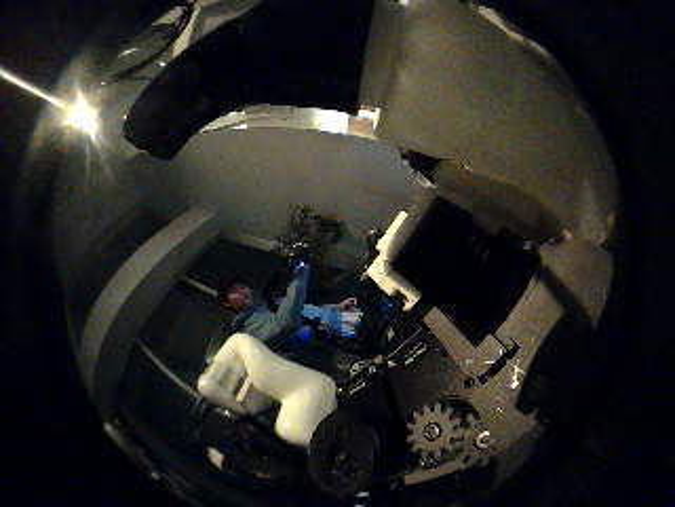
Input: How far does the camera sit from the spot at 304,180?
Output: 1.8 m
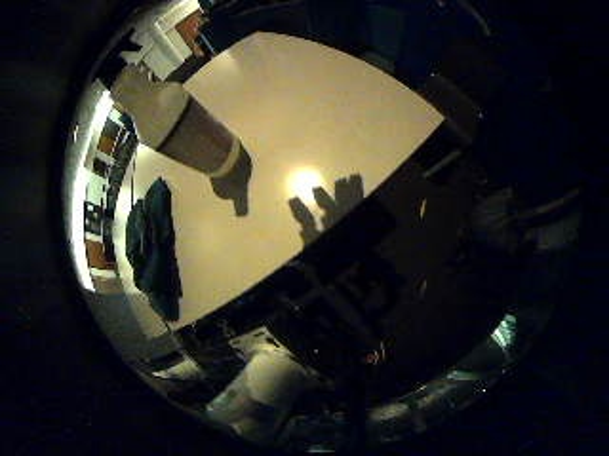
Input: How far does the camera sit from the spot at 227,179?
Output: 0.2 m
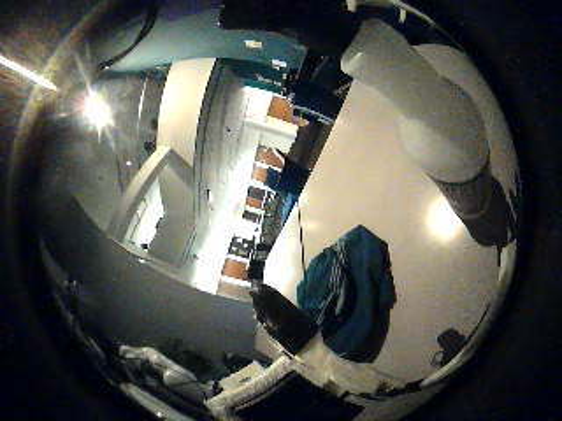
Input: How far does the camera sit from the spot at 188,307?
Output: 1.4 m
